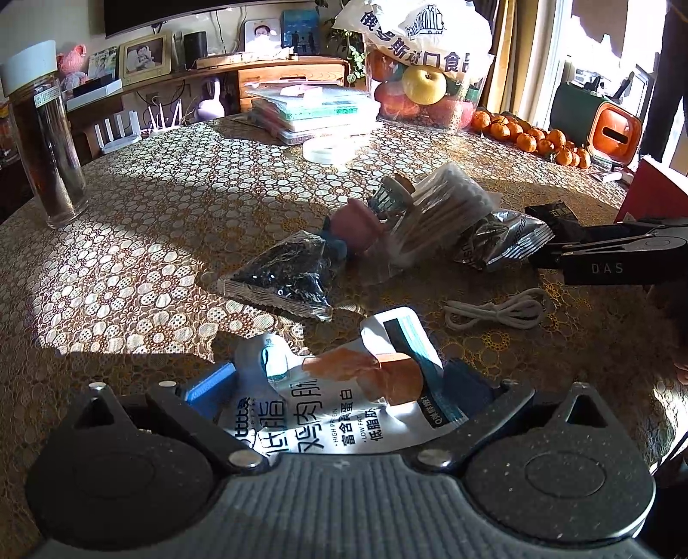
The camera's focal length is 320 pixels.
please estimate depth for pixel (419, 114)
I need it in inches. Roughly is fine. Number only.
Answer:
18
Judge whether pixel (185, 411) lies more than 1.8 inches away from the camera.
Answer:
Yes.
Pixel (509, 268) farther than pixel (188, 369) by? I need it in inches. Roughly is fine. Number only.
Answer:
3
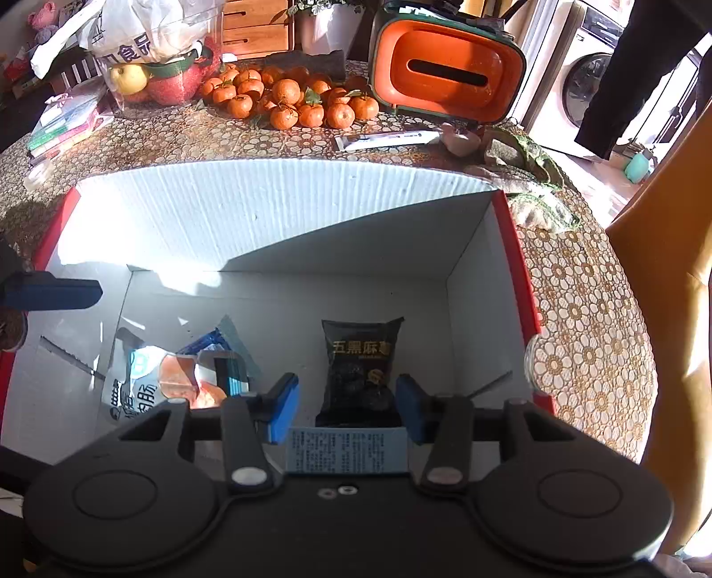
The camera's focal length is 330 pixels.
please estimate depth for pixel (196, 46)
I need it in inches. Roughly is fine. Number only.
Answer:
13
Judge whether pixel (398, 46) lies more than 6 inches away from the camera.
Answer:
Yes.
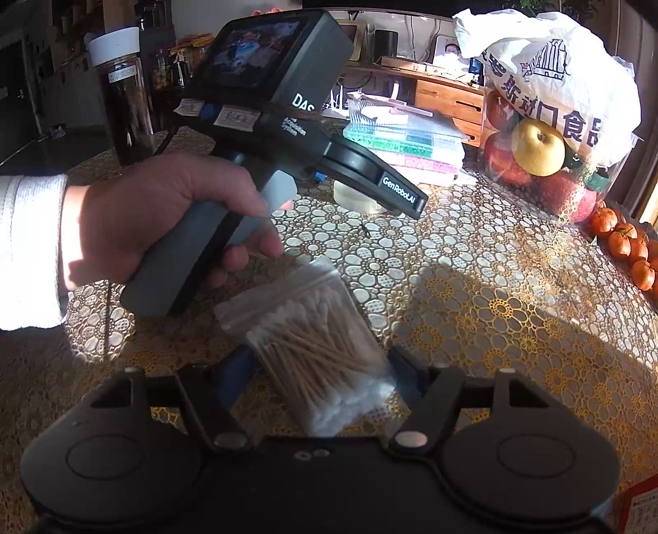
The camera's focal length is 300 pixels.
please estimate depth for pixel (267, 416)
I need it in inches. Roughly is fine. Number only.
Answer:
5
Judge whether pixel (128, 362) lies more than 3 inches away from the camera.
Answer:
Yes.
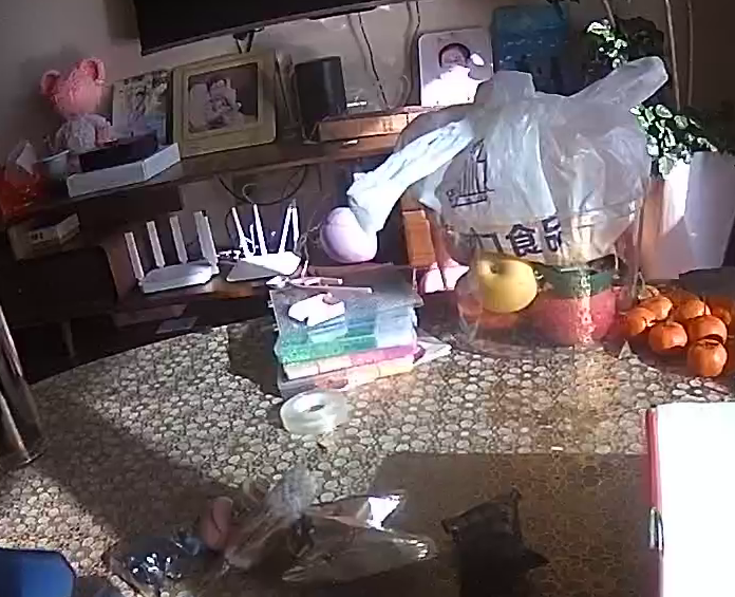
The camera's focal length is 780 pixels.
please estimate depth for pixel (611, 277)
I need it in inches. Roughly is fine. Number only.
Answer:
28
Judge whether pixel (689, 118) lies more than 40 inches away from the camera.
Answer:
Yes.
